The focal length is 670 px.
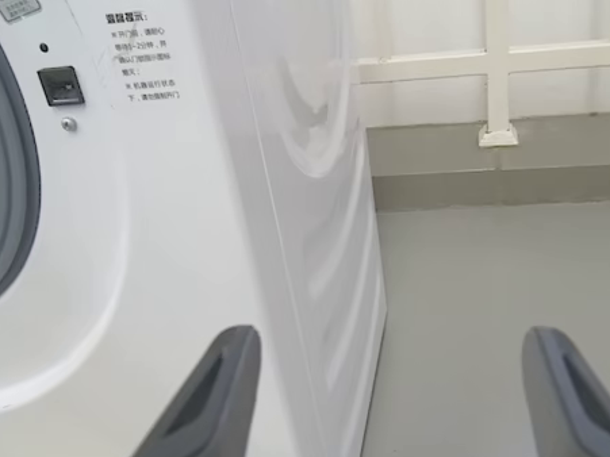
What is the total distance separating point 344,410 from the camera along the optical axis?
620 mm

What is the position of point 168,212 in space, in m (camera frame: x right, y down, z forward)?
(-0.077, -0.009, 0.391)

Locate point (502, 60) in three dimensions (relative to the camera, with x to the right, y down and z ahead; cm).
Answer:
(32.2, -27.4, 105.8)

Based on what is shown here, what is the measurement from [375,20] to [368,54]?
5.7 cm

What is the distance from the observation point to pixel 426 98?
3.883 ft

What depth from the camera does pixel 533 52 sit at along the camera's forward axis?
1.045 metres

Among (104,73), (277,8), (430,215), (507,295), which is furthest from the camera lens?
(430,215)

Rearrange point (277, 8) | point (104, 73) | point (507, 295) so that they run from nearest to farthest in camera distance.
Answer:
point (104, 73)
point (277, 8)
point (507, 295)

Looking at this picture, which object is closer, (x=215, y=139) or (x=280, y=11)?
(x=215, y=139)

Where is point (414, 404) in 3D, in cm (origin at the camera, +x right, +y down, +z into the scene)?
(12.5, 20.0, 74.0)

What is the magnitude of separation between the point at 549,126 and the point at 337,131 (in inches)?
28.49

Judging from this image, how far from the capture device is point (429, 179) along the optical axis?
43.17 inches

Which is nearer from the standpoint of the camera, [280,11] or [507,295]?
[280,11]

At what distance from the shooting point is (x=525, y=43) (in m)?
1.089

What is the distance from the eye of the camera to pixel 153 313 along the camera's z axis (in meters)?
0.430

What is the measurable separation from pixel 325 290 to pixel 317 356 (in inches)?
2.33

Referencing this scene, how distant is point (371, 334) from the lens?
76.4 centimetres

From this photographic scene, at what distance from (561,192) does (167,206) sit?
0.847 meters

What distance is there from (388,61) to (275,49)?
0.685m

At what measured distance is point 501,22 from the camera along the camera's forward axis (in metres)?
1.028

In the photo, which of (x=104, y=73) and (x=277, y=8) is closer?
(x=104, y=73)

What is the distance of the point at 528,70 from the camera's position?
106.2cm

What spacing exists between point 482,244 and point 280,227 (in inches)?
25.12
